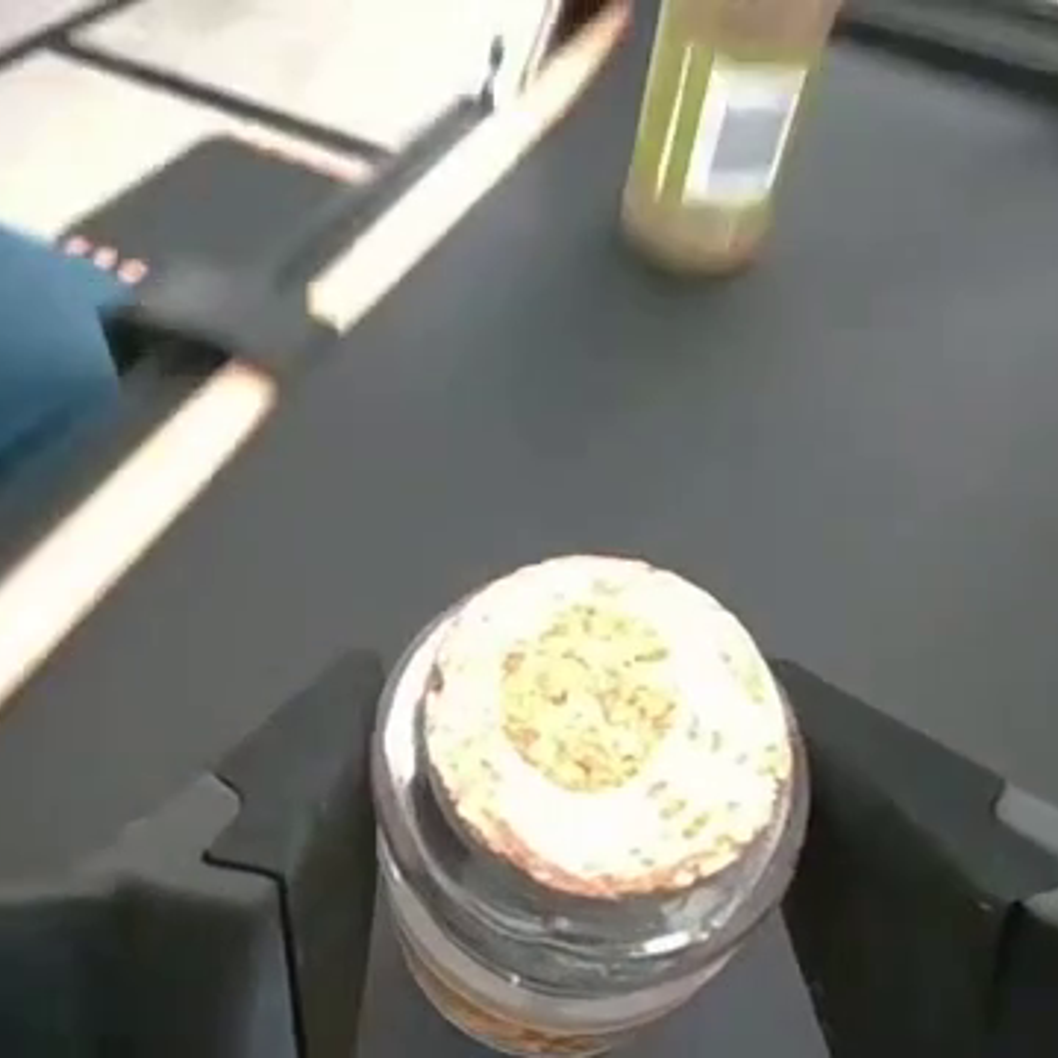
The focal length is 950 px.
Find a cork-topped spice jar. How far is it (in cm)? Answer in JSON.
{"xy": [589, 762], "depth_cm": 7.4}
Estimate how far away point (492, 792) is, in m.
0.07
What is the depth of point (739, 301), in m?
0.28
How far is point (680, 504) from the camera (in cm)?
22.5
